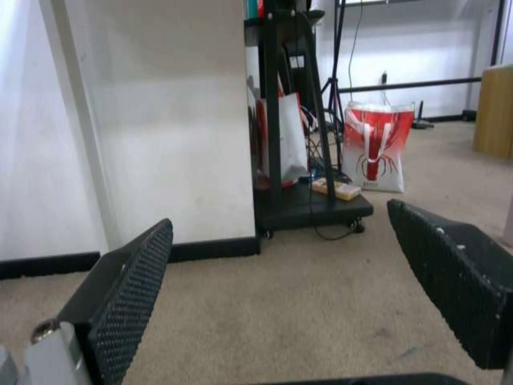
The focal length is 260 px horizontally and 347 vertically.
How wide must the gripper open to fit around the red-and-white bag in m? 0.27 metres
Work out how far the red-and-white bag is from the camera's viewpoint. I need it in m. 1.20 metres
